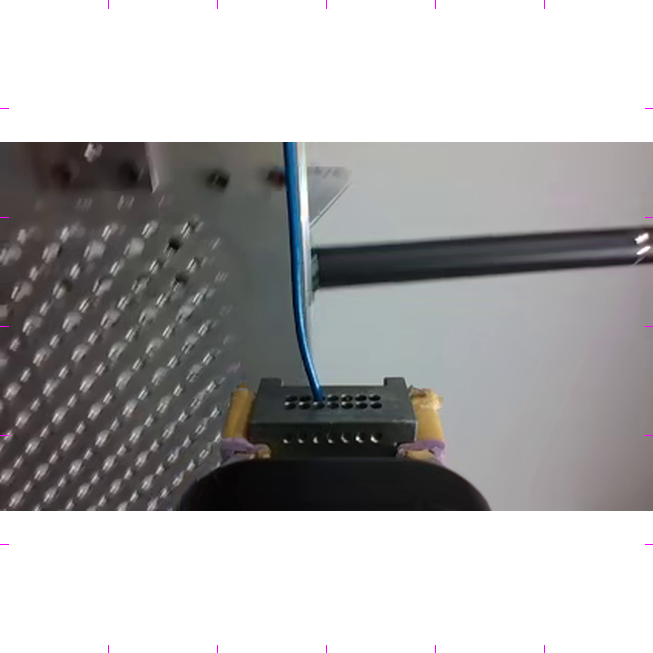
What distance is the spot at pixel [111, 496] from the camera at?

30.5 centimeters

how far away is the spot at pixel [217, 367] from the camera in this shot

28.1 centimeters

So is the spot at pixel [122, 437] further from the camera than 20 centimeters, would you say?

yes

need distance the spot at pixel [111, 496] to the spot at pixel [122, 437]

4.7 centimeters

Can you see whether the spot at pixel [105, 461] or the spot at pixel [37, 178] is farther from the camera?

the spot at pixel [105, 461]

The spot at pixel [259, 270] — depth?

26.2 centimeters

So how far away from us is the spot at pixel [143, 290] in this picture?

25.4 centimeters

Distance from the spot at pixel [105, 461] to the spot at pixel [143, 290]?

11.9 centimeters

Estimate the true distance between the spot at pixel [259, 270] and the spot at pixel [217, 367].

6.6 centimeters

